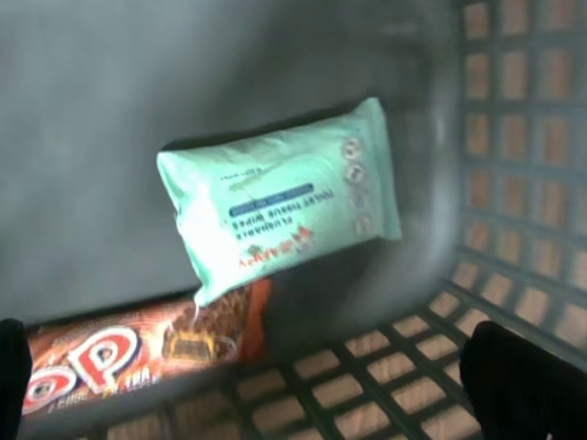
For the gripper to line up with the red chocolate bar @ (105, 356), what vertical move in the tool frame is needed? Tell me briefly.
Just 10.9 cm down.
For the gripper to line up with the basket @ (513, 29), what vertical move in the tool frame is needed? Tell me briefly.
Just 3.7 cm up.
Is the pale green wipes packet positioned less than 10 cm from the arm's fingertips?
no
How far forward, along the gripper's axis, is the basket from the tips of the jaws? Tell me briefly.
About 18.9 cm, forward only.
